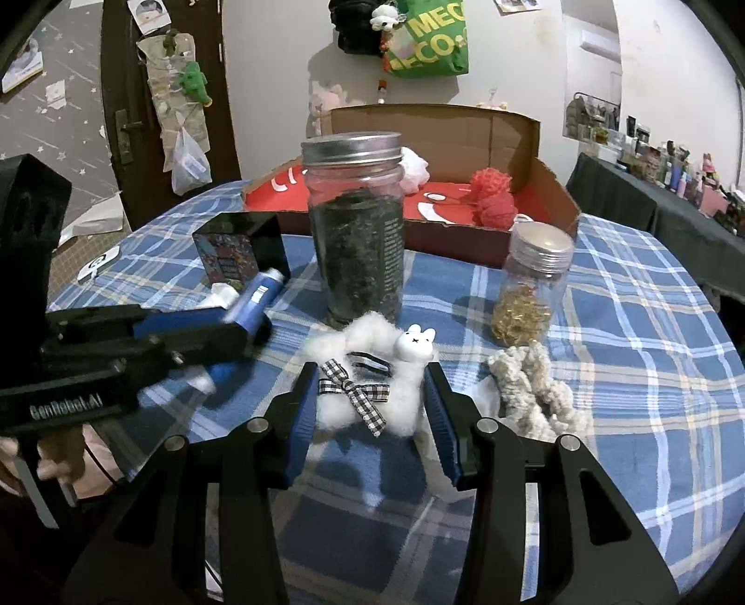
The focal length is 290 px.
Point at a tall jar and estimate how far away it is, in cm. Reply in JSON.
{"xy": [353, 177], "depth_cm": 13.4}
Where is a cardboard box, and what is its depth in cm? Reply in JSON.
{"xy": [236, 244], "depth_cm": 20.1}
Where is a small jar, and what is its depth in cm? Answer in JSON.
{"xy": [539, 259], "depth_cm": 13.7}
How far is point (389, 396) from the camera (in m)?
0.108
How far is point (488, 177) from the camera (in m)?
0.341
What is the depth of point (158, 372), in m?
0.091
